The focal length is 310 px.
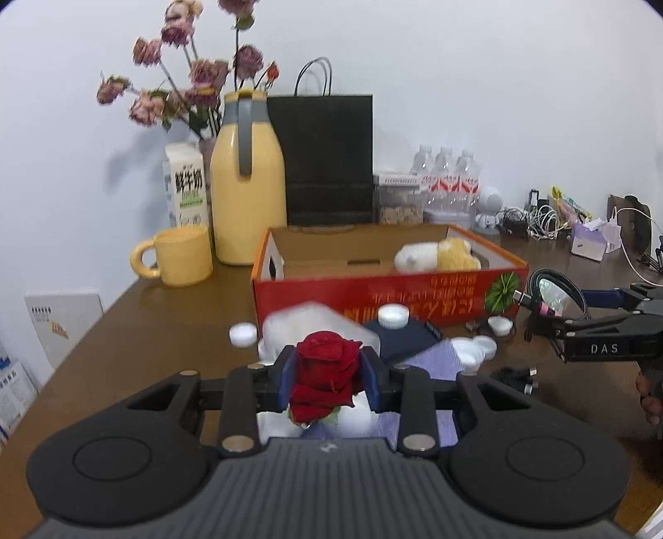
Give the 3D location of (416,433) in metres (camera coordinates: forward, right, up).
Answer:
(0.062, 0.020, -0.036)

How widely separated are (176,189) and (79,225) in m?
0.468

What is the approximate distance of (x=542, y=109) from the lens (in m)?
0.697

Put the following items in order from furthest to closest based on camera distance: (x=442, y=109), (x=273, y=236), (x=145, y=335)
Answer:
(x=442, y=109)
(x=273, y=236)
(x=145, y=335)

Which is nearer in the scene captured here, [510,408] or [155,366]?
[510,408]

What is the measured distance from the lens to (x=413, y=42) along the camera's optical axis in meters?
0.614

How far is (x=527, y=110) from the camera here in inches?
27.49

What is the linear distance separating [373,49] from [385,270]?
0.574 metres

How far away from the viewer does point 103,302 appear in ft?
2.560

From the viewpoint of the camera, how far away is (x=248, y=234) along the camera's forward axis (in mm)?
507

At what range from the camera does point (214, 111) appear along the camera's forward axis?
0.532 meters

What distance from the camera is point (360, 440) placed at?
0.060 meters

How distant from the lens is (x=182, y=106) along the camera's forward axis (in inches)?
20.52

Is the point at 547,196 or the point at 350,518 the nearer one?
the point at 350,518

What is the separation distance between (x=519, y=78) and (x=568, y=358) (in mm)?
916

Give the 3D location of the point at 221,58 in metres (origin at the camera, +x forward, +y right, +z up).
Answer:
(0.589, -0.265, 0.538)

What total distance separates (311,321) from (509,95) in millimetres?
896

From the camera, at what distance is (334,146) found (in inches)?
23.91

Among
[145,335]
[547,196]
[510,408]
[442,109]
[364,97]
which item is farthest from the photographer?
[547,196]

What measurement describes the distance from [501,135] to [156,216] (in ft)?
3.245

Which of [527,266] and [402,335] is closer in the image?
[402,335]

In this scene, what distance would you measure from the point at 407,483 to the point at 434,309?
0.293 m

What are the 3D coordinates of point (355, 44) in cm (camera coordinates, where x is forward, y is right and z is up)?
(60.9, 6.6, 58.0)
